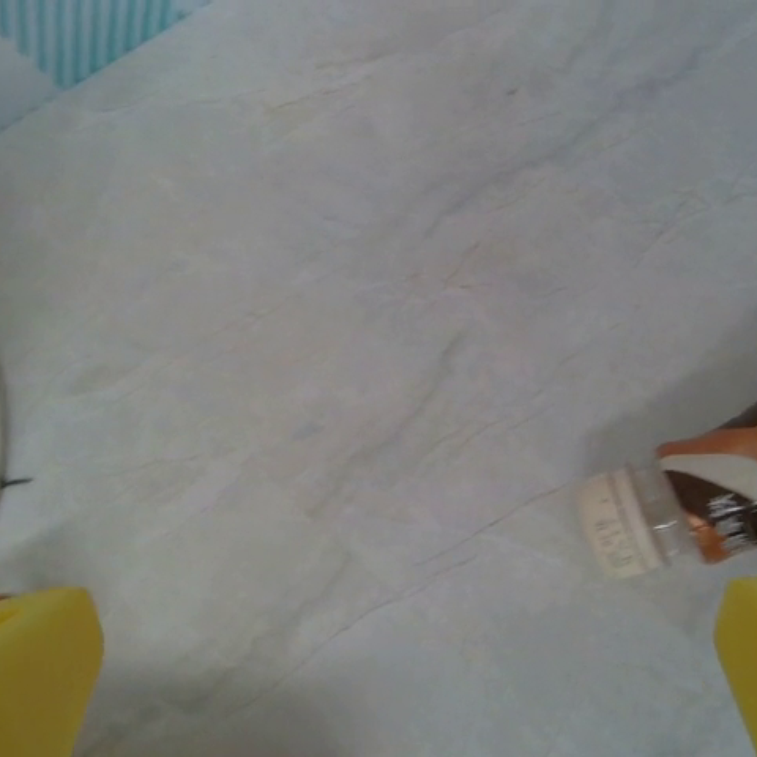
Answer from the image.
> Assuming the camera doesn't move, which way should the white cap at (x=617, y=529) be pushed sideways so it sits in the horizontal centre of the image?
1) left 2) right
1) left
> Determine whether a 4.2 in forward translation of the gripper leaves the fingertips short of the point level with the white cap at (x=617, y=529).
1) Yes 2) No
2) No
